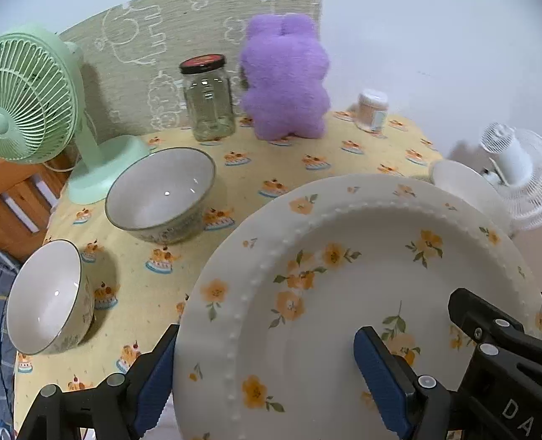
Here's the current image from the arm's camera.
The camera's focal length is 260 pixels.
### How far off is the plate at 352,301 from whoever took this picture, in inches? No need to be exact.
Approximately 5 inches.

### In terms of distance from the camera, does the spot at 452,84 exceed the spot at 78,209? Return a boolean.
true

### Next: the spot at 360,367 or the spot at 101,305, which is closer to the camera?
That would be the spot at 360,367.

